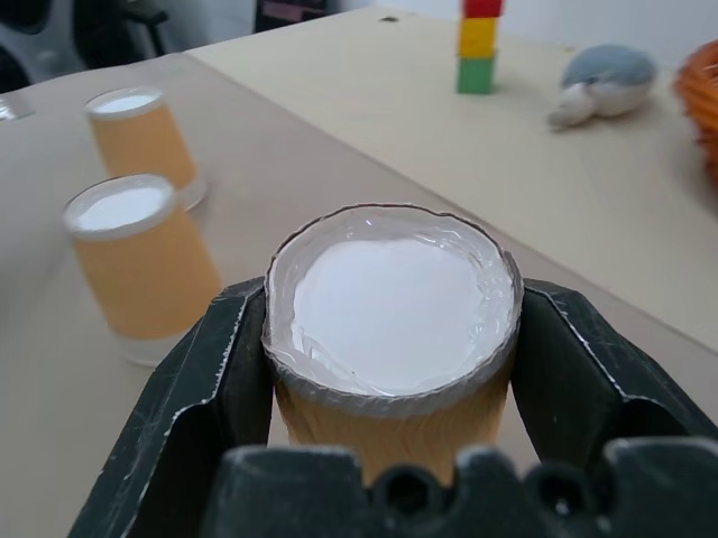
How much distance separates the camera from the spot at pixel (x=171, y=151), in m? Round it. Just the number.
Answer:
0.33
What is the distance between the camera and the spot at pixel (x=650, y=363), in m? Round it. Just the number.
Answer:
0.06
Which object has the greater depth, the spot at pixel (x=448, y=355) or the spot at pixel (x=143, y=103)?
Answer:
spot at pixel (x=143, y=103)
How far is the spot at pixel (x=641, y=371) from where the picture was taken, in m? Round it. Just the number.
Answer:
0.06
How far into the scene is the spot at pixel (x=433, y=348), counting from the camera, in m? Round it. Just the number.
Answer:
0.08
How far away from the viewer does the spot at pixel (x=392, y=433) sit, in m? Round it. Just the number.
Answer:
0.08
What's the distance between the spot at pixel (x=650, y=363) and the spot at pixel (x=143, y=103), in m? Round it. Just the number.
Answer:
0.33
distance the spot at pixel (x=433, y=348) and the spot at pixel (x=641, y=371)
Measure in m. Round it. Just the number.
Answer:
0.03
